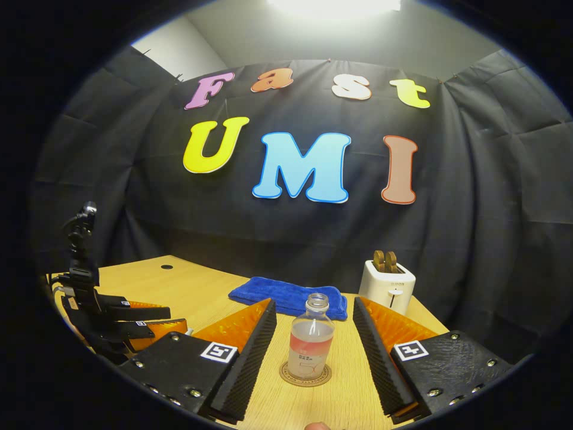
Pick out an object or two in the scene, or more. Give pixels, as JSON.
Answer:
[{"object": "bright ceiling light", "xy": [336, 5]}]

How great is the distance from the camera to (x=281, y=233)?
655 mm

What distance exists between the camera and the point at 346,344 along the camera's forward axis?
0.307 metres

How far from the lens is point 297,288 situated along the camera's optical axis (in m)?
0.576

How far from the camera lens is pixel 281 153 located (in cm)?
67.2

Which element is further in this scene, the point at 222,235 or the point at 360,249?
the point at 222,235

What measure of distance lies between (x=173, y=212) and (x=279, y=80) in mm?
889

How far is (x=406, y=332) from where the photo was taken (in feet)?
0.234

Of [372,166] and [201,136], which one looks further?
[201,136]

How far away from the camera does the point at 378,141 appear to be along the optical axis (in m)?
0.603

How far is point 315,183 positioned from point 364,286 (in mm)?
405

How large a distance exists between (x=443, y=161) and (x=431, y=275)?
0.498 meters

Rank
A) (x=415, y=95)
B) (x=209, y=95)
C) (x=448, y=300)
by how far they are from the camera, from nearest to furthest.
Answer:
(x=448, y=300), (x=415, y=95), (x=209, y=95)

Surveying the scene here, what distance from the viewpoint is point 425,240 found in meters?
0.537

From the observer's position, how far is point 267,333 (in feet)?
0.336

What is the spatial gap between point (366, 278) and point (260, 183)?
50.0 cm

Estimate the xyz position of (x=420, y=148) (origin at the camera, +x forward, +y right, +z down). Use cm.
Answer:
(56.3, 50.5, -30.3)

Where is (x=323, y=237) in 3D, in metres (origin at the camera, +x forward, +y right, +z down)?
(0.622, 0.121, 0.087)
